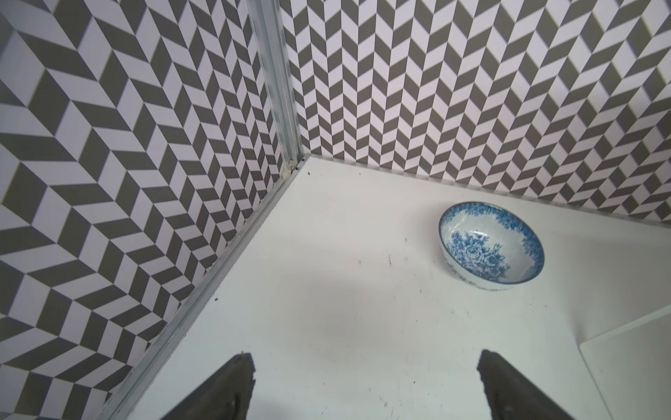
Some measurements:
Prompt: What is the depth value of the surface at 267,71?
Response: 0.39 m.

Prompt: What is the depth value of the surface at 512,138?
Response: 0.39 m.

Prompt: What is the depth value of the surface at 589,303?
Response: 0.28 m.

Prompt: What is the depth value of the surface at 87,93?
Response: 0.20 m.

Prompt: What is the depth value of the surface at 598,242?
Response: 0.35 m.

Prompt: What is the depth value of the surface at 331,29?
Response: 0.36 m.

